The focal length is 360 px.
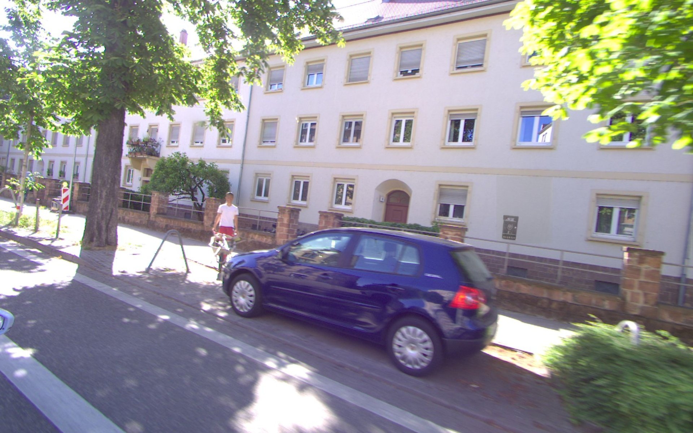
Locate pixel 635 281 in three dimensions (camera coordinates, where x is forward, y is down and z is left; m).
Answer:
(6.68, 0.99, -5.39)

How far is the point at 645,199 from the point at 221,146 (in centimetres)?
2074

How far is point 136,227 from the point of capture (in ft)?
50.2

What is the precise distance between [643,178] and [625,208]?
1008mm

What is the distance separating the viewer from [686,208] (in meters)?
10.9

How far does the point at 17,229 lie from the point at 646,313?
15527 mm

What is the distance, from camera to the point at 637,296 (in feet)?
21.8

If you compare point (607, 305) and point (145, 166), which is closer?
point (607, 305)

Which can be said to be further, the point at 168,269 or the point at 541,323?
the point at 168,269

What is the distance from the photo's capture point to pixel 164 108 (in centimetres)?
1022

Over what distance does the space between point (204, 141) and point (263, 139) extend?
5.07 m

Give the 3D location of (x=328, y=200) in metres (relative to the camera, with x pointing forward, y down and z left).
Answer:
(17.74, -1.24, 0.99)

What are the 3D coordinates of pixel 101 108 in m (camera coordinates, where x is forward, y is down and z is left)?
(8.17, -2.61, 5.65)

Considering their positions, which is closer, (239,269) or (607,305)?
(239,269)

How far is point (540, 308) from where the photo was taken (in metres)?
7.37

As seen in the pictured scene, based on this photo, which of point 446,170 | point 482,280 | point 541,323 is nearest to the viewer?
point 482,280

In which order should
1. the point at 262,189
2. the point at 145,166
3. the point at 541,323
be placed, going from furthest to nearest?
the point at 145,166 → the point at 262,189 → the point at 541,323

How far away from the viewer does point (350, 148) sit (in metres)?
17.2

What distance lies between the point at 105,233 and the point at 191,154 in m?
16.3

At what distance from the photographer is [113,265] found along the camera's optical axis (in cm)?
732

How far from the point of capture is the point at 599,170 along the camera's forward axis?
12030 millimetres

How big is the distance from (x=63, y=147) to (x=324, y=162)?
30.8 metres

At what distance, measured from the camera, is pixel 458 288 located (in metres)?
3.75
